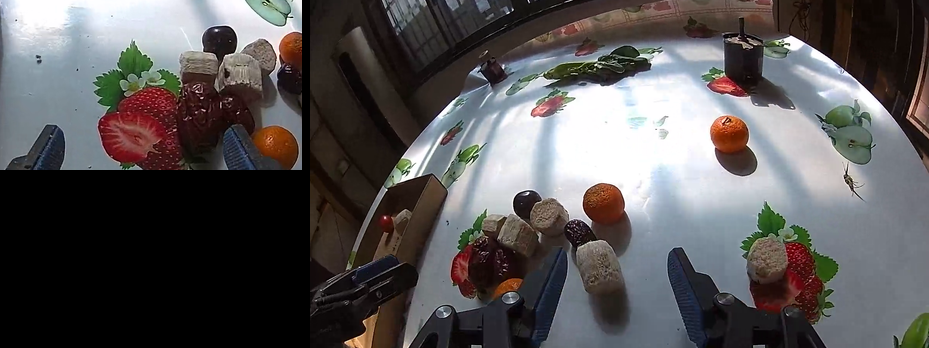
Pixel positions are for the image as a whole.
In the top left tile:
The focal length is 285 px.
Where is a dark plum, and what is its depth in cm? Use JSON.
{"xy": [219, 39], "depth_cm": 20.1}
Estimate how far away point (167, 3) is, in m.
0.24
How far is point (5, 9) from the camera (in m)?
0.20
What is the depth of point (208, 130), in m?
0.16
